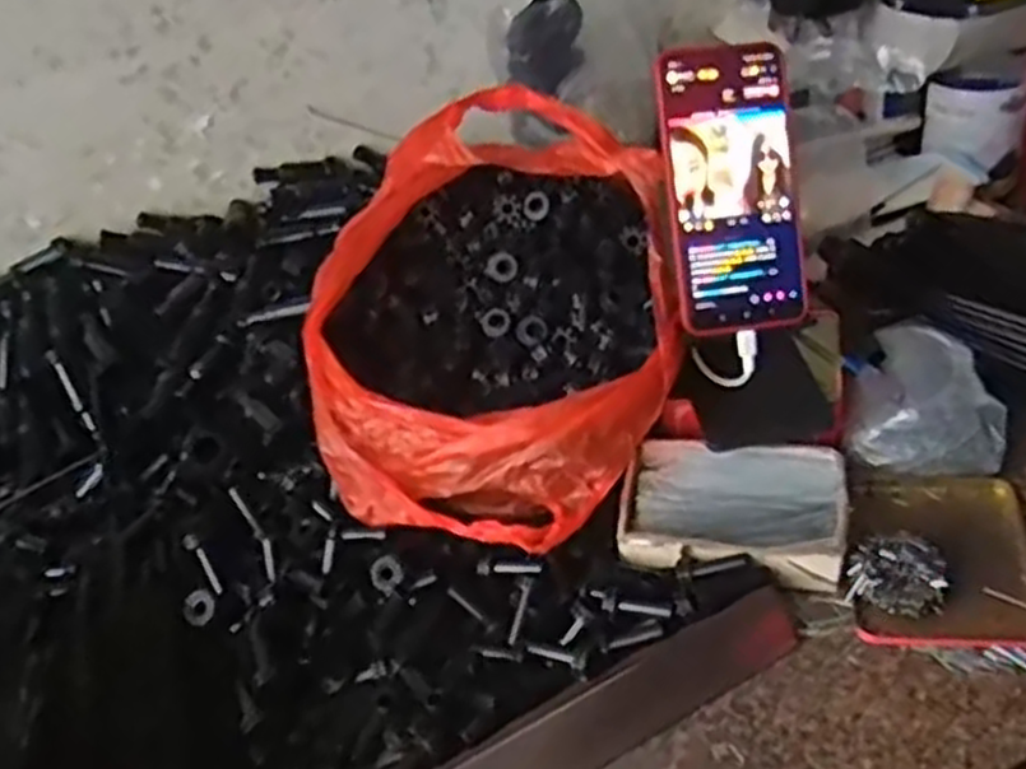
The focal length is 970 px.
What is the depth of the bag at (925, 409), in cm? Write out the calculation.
Opposite edges: (846, 409), (1007, 409)
Actual size across the view ≈ 10.3 cm
Size in pixels = 1007 - 846 = 161 px
Depth = focal length × actual size / size in pixels = 970 × 10.3 / 161 = 62.1 cm
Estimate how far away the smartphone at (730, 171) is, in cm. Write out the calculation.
Opposite edges: (717, 44), (745, 330)
Actual size across the view ≈ 16.8 cm
Size in pixels = √((745 - 717)² + (330 - 44)²) = 287 px
Depth = focal length × actual size / size in pixels = 970 × 16.8 / 287 = 56.8 cm
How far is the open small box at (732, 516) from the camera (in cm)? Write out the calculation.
Opposite edges: (619, 502), (848, 522)
Actual size across the view ≈ 13.6 cm
Size in pixels = √((848 - 619)² + (522 - 502)²) = 230 px
Depth = focal length × actual size / size in pixels = 970 × 13.6 / 230 = 57.4 cm
